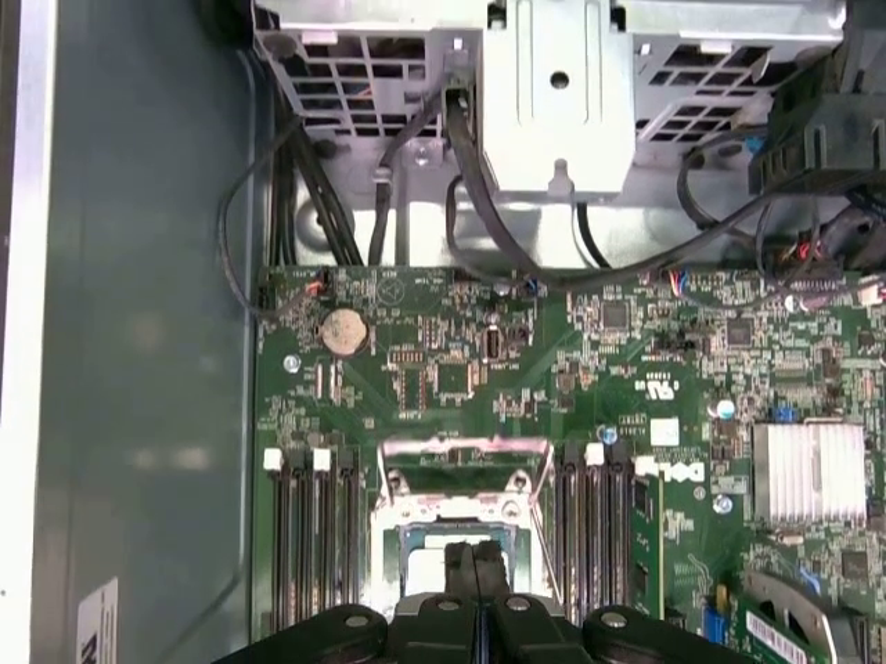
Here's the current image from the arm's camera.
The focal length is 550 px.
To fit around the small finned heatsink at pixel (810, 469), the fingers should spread 5 centimeters.
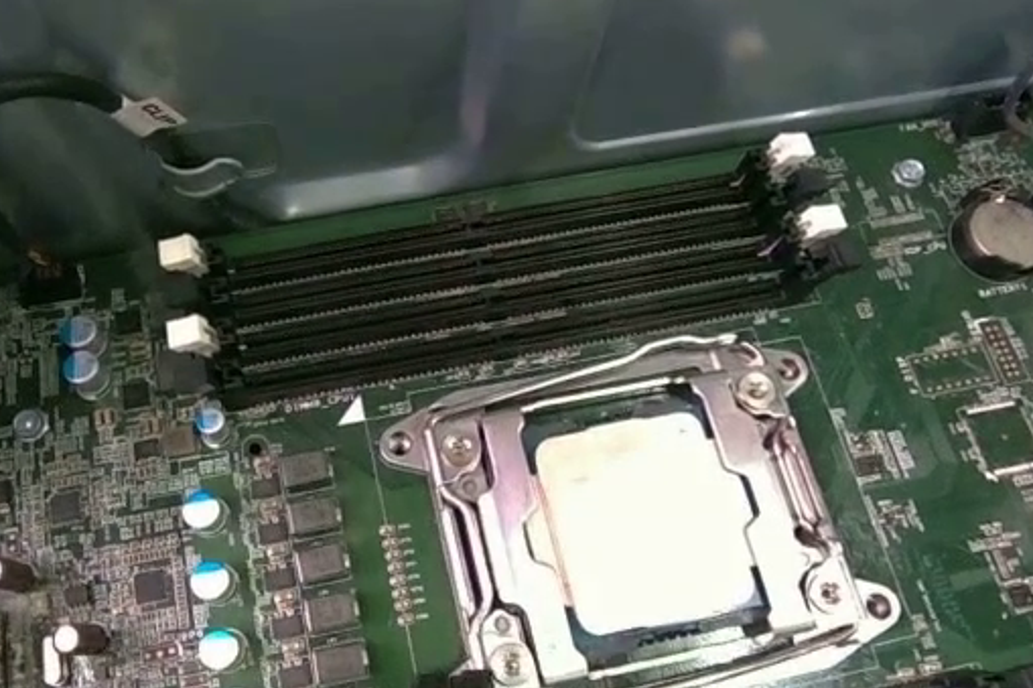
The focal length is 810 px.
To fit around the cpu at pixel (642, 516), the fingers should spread 5 centimeters.
